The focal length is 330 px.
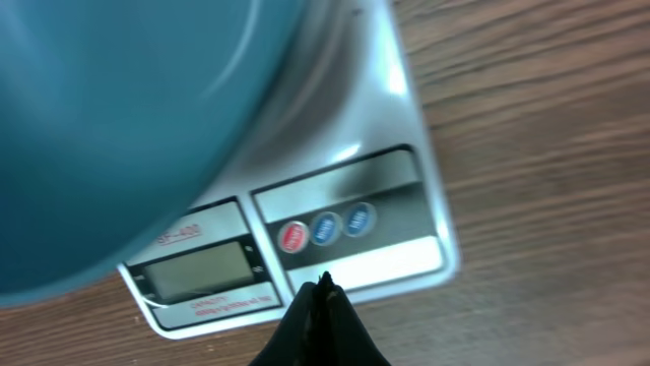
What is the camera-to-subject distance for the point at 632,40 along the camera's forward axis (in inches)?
4.83

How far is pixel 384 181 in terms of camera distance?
128mm

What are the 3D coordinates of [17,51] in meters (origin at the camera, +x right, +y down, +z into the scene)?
(-0.130, -0.056, 0.139)

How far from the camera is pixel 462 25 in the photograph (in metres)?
0.132

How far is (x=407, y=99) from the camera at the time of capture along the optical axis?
12.1 cm

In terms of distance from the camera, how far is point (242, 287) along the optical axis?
0.150 meters

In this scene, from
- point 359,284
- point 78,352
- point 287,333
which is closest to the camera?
point 287,333

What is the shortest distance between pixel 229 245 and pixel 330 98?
0.077m

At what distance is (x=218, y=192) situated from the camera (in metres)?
0.139

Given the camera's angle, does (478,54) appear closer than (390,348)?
Yes

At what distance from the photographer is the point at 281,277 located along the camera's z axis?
146mm

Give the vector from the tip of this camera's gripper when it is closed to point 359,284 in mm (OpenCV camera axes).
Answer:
(15, 9, 47)

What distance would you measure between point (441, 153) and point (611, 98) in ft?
0.218

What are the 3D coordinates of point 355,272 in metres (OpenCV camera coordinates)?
(0.013, 0.038, 0.141)

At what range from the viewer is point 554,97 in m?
0.130

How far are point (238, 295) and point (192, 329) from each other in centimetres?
3.4

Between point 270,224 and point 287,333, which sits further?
point 270,224

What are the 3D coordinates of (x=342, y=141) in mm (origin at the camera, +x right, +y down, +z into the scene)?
(6, -16, 127)

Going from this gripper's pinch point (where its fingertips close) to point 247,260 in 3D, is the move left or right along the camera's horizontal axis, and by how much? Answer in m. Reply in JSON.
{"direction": "left", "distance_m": 0.034}

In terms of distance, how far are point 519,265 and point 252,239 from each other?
0.117 metres

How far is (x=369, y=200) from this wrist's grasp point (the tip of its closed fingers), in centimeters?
4.8

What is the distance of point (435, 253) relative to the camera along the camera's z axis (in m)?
0.133

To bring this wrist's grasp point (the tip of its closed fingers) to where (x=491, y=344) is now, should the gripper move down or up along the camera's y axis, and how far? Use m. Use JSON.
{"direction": "down", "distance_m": 0.040}

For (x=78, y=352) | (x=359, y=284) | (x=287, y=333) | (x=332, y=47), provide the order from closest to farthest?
(x=287, y=333), (x=332, y=47), (x=359, y=284), (x=78, y=352)

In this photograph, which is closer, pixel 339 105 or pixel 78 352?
pixel 339 105

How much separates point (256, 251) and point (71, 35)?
4.69 inches

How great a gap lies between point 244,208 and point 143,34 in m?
0.082
